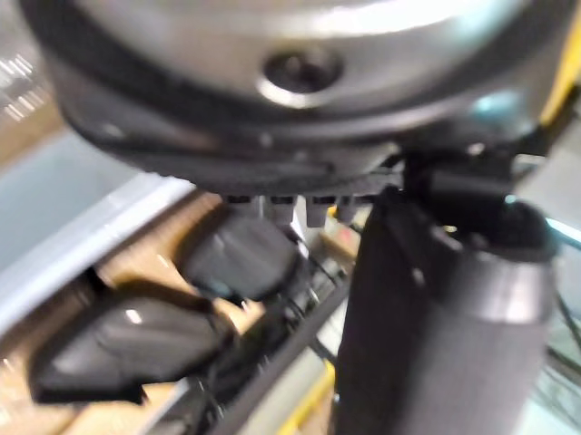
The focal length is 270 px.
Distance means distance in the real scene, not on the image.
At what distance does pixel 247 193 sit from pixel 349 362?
5.3 cm

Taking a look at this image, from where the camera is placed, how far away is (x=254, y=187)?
0.07 m

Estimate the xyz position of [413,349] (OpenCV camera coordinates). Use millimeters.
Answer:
(21, 23, 52)

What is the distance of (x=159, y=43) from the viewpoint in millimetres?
39

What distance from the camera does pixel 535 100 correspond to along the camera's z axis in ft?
0.15

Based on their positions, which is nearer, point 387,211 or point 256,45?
point 256,45

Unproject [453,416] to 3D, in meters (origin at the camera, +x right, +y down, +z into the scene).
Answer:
(0.030, 0.036, 0.053)

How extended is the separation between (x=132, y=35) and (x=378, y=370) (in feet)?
0.25

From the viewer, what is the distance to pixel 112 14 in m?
0.04

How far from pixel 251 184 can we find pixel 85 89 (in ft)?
0.11

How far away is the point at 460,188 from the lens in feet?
0.17

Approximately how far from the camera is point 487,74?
0.04 m

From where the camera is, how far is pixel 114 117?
0.04 meters

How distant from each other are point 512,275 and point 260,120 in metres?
0.05

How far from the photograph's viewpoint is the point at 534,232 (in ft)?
0.16

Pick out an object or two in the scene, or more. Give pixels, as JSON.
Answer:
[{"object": "binned housings", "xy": [126, 340]}]
